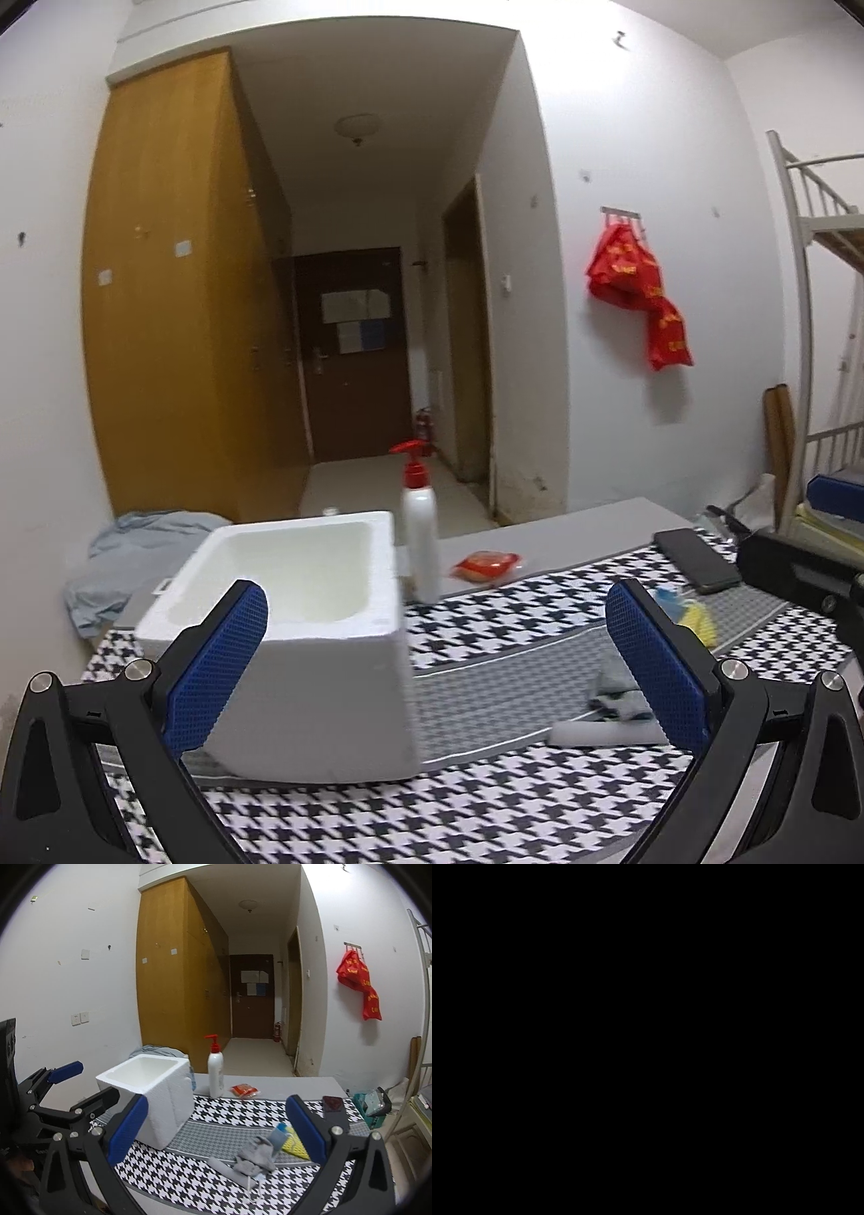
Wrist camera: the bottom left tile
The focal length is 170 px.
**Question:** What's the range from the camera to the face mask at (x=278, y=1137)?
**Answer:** Roughly 262 millimeters.

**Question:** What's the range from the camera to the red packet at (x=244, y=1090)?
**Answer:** Roughly 510 millimeters.

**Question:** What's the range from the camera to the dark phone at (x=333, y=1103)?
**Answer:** Roughly 395 millimeters.

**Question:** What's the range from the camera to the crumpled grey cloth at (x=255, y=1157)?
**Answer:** Roughly 262 millimeters.

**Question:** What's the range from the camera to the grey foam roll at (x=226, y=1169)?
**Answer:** Roughly 250 millimeters.

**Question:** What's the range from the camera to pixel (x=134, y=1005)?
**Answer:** Roughly 1600 millimeters.

